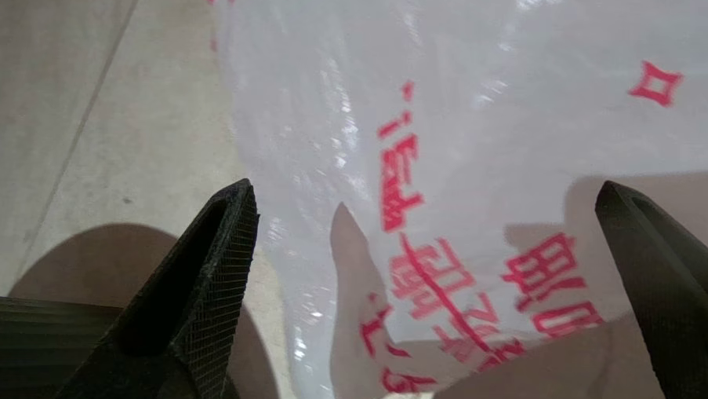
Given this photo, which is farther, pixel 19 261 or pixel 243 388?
pixel 19 261

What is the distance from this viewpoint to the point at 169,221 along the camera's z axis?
12.31 inches

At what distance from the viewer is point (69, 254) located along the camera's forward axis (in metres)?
0.35

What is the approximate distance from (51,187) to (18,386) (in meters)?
0.22

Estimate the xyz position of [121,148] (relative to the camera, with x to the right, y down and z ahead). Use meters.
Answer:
(-0.153, -0.033, 0.346)

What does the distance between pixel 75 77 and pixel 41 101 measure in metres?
0.04

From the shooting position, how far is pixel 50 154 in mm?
380

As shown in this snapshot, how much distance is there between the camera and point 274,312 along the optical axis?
10.51 inches

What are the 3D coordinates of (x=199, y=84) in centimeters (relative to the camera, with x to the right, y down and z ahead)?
(-9.6, -7.2, 32.5)

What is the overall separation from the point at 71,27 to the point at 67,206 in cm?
14.2

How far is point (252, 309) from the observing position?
0.27 meters

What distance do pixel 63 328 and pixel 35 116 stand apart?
232mm

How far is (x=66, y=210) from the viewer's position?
35.9 centimetres

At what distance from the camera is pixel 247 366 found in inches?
10.51

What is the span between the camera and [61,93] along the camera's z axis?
38.9 centimetres

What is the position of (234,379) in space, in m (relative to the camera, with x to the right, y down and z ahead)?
(-0.064, 0.096, 0.270)

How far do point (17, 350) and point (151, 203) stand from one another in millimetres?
132

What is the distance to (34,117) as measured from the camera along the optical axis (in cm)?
39.8

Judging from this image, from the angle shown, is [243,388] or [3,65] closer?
[243,388]

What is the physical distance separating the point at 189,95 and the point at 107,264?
11.9 centimetres
